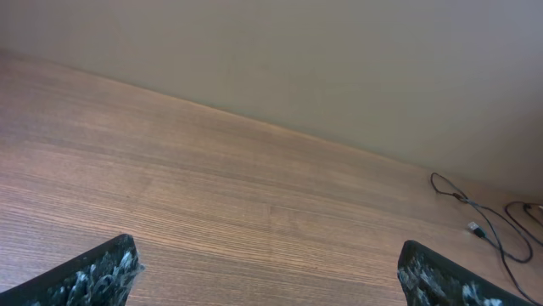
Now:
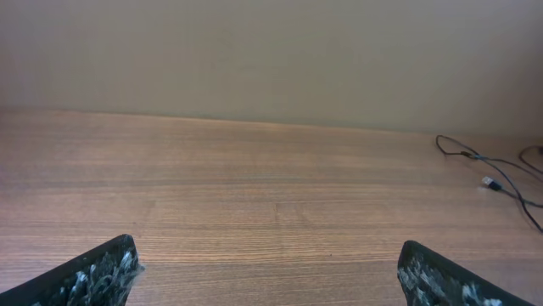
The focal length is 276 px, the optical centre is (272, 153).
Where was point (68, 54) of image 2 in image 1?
[91, 14]
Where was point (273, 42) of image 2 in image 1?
[296, 48]
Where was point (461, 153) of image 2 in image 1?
[453, 194]
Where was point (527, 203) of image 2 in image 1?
[506, 255]
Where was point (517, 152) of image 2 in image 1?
[503, 204]
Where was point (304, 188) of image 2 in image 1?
[299, 197]
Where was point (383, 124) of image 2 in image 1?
[383, 150]
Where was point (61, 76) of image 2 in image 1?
[79, 34]
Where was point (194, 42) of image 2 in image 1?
[220, 30]
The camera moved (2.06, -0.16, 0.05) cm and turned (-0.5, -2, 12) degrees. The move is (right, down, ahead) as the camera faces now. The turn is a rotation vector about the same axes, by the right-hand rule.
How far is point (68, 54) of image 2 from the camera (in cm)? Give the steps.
Same point in image 1: (91, 14)
Lens distortion: small
With the camera's turn undone = (91, 14) rotated by (0.5, 2, -12) degrees = (79, 53)
Disparity in x = 79 - 68 = 11 px
Pixels from centre = 79 - 272 = -193 px
Depth = (focal length * move right - pixels from centre * move ahead) / disparity = (276 * 2.06 - (-193) * 0.05) / 11 = (568.56 - (-9.65)) / 11 = 578.21 / 11 = 52.6 cm
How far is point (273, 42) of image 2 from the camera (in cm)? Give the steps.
Same point in image 1: (296, 48)
Lens distortion: small
With the camera's turn undone = (296, 48) rotated by (0.5, 2, -12) degrees = (283, 41)
Disparity in x = 283 - 273 = 10 px
Pixels from centre = 283 - 272 = 11 px
Depth = (focal length * move right - pixels from centre * move ahead) / disparity = (276 * 2.06 - 11 * 0.05) / 10 = (568.56 - 0.55) / 10 = 568.01 / 10 = 56.8 cm
